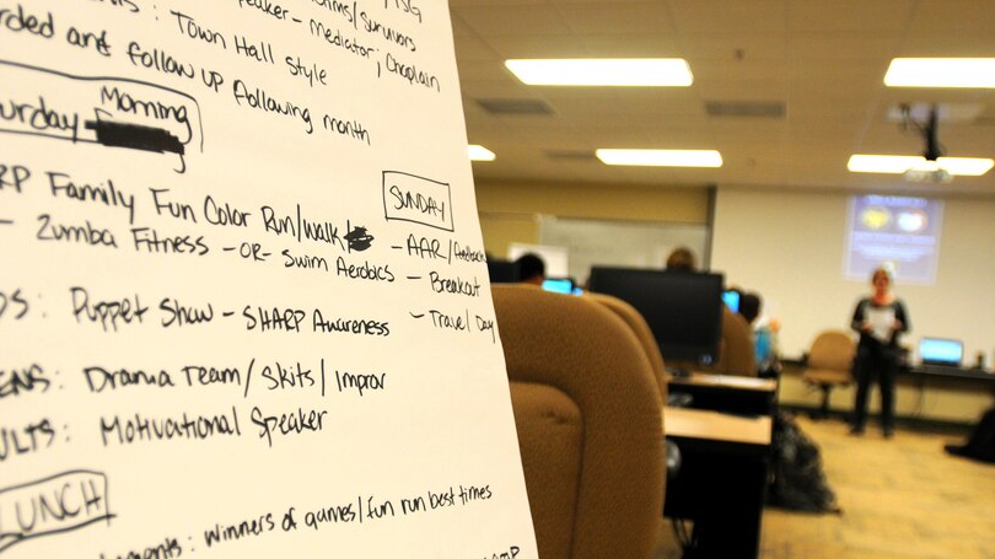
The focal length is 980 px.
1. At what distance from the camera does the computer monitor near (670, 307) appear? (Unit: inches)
145.7
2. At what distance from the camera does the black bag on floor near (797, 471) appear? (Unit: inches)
186.7
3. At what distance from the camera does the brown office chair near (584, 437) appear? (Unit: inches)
61.9
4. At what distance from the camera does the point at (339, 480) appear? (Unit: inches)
37.4
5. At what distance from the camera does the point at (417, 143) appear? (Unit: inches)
42.3
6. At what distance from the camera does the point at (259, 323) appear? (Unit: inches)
36.3
